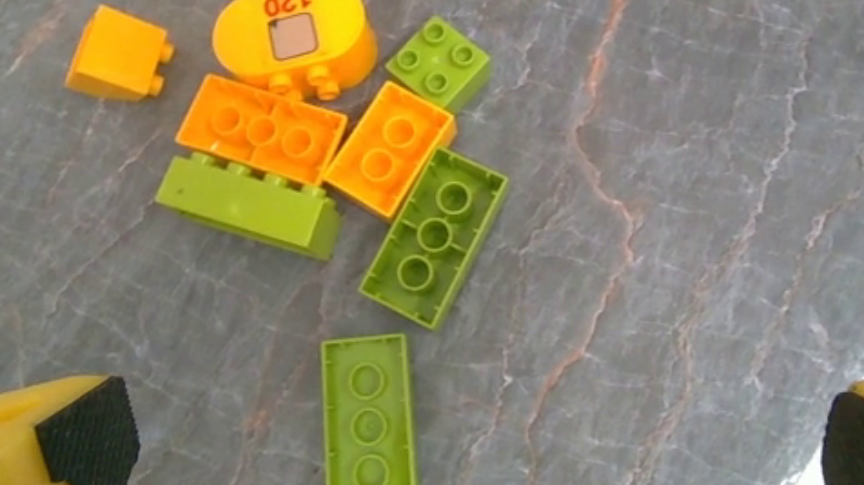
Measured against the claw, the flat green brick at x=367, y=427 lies left.
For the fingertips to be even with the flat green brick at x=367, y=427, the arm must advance 4.7 inches.
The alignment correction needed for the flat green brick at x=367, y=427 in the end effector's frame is 1.6 inches left and 5.3 inches down.
